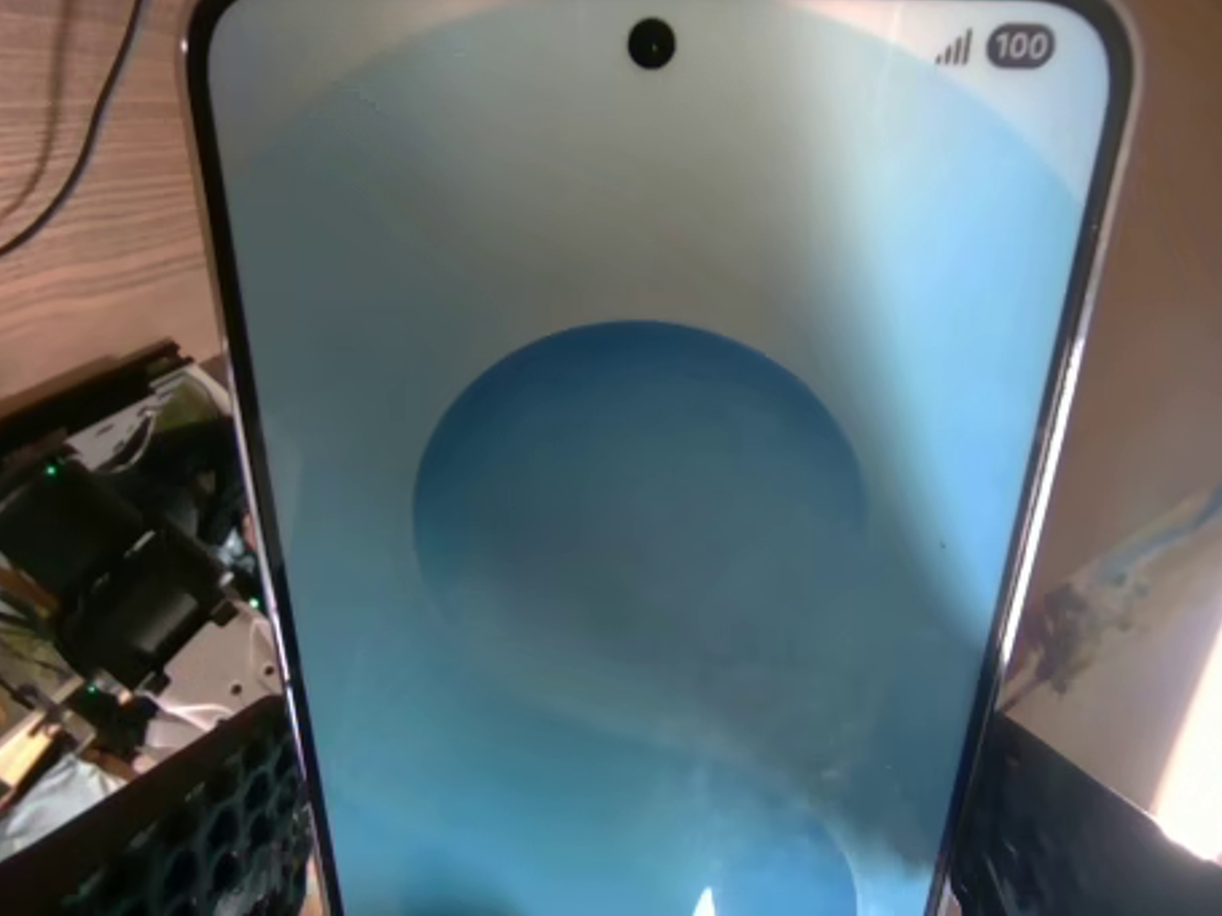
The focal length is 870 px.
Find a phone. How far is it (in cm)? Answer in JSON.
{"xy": [656, 218], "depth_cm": 6.8}
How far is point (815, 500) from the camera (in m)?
0.077
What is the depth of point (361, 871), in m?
0.093
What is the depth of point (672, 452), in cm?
7.6
